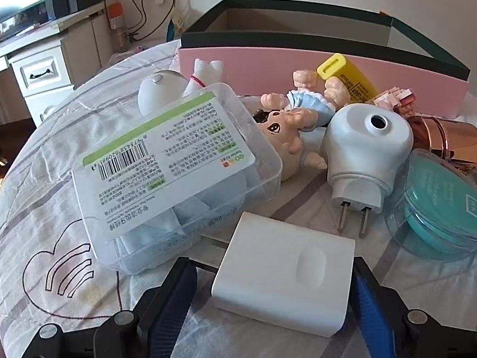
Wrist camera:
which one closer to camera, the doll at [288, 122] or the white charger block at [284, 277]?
Closer: the white charger block
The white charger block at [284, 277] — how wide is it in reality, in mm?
Close to 49 millimetres.
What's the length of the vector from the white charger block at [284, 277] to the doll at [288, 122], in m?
Close to 0.087 metres.
